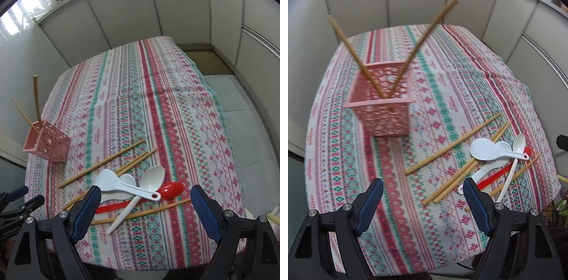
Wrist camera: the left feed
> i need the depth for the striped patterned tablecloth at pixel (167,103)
0.293 m
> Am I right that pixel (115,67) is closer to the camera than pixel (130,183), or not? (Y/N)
N
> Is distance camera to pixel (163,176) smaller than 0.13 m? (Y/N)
N
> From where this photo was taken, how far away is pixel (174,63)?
0.362 m
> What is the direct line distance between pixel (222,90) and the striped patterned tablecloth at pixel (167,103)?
0.610 m
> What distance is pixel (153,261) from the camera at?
0.161 m
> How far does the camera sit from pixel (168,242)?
0.173 m
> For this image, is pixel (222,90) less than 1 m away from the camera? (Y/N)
Y
